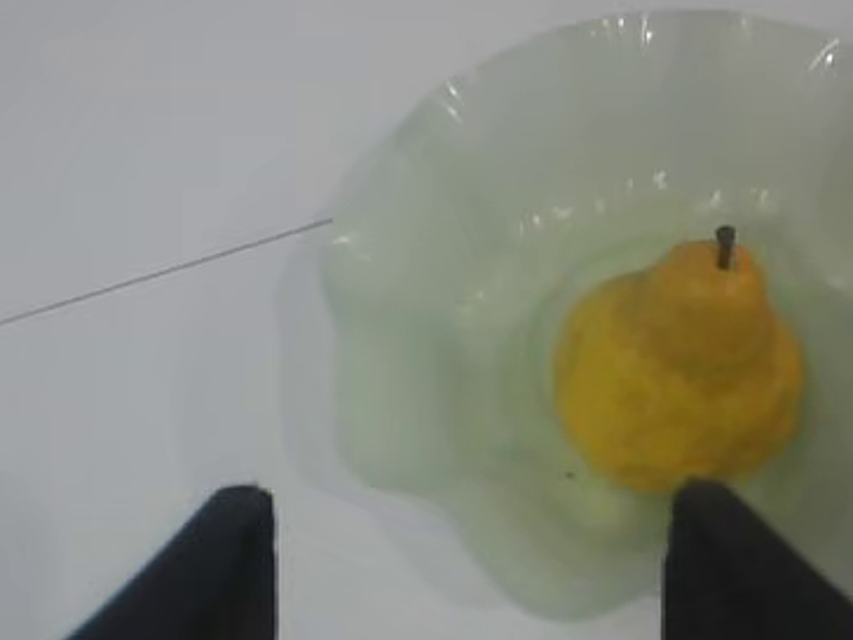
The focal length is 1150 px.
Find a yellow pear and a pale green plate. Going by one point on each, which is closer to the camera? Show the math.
Yellow pear: pixel (676, 357), depth ≈ 32.0 cm
Pale green plate: pixel (615, 137), depth ≈ 42.5 cm
Depths: 32.0 < 42.5
Answer: yellow pear
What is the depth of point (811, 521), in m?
0.337
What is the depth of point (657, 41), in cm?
41.2
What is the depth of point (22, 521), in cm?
41.0
